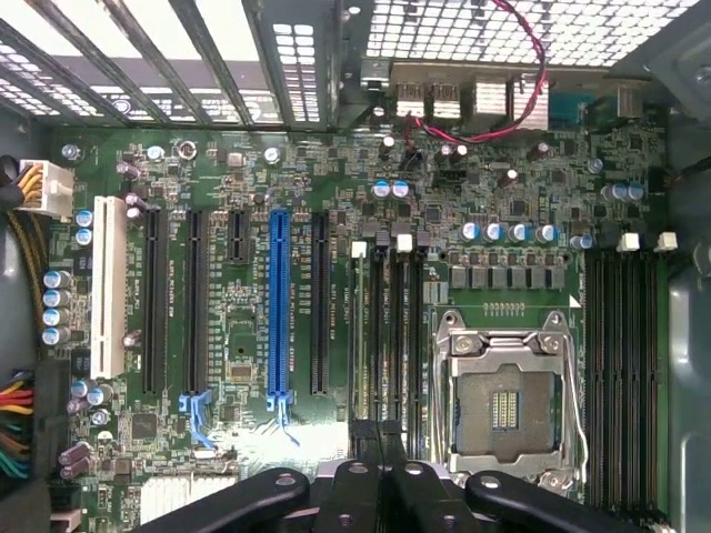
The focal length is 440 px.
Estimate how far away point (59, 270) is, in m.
0.215
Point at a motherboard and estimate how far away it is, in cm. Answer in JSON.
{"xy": [272, 289], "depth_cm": 21.2}
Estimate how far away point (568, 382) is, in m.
0.227
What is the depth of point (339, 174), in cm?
22.5
